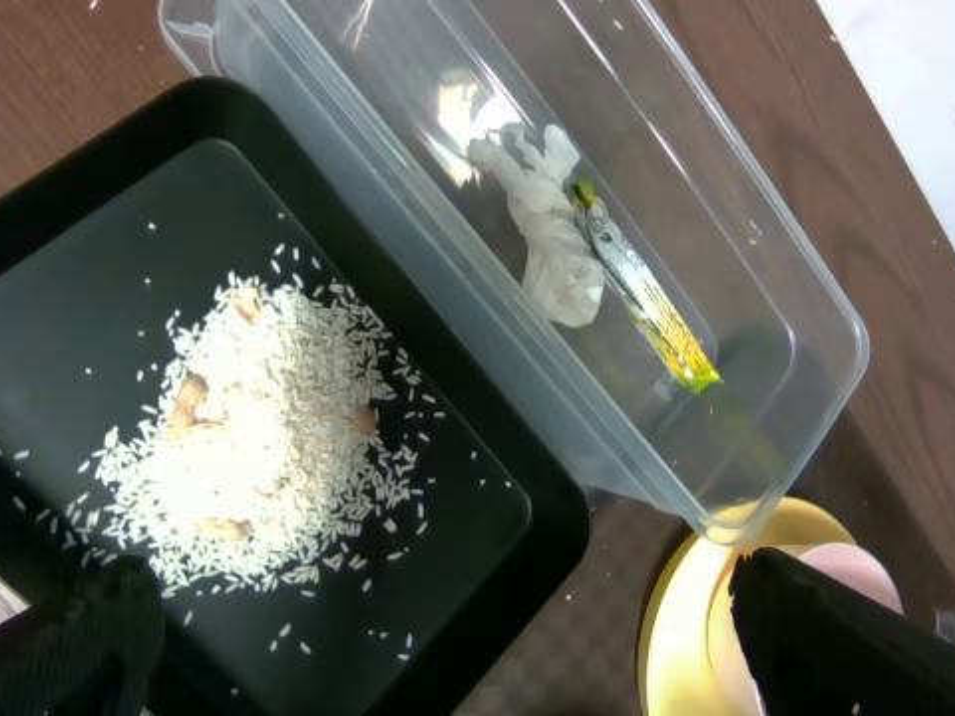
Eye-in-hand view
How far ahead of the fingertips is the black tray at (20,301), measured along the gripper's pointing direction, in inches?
The black tray at (20,301): 6.8 in.
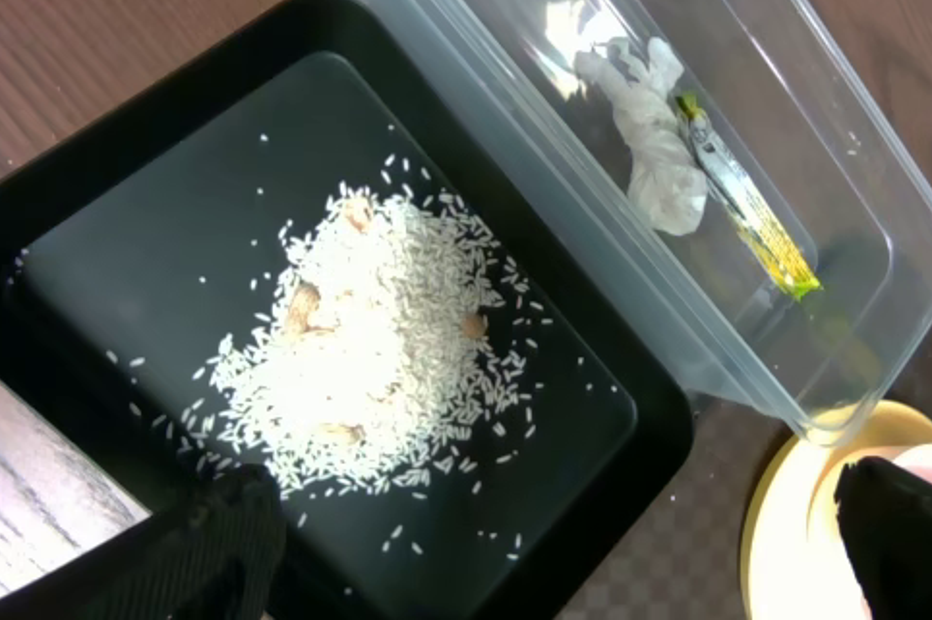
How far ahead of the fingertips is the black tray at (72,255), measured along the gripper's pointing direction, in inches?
The black tray at (72,255): 6.1 in.
